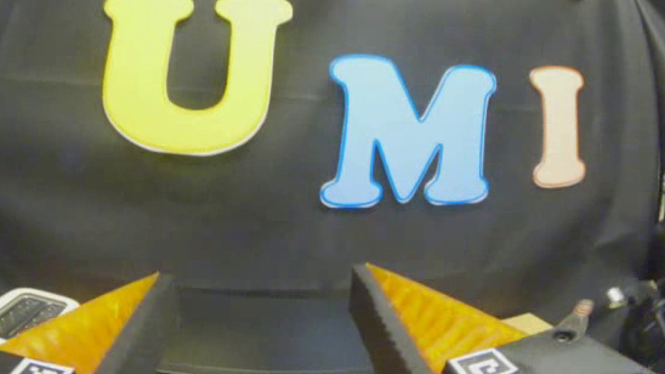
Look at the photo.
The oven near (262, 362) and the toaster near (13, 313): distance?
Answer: approximately 0.358 metres
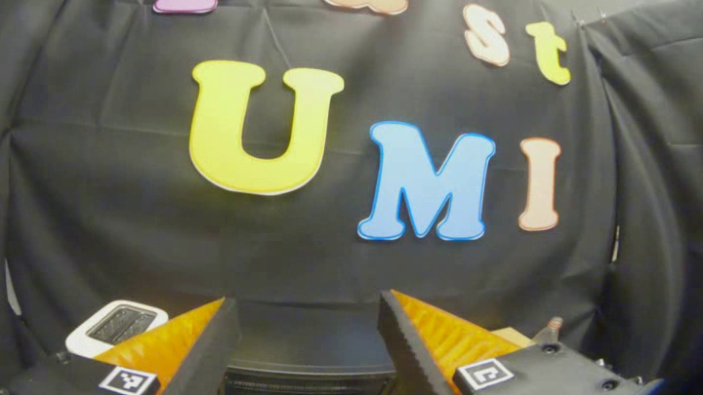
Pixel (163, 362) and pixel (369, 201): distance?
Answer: approximately 0.654 metres
